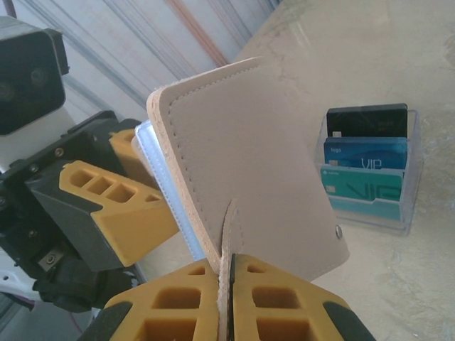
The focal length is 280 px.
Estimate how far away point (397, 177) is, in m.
0.28
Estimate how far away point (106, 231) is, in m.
0.12
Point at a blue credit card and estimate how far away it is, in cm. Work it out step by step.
Location: (372, 153)
Edge pixels: (324, 153), (407, 153)
Size in pixels = 407 - 324 = 83 px
True size ~ 8.7 cm
Depth = focal length * true size / size in pixels = 280 * 8.7 / 83 = 29.3 cm
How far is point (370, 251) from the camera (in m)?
0.30
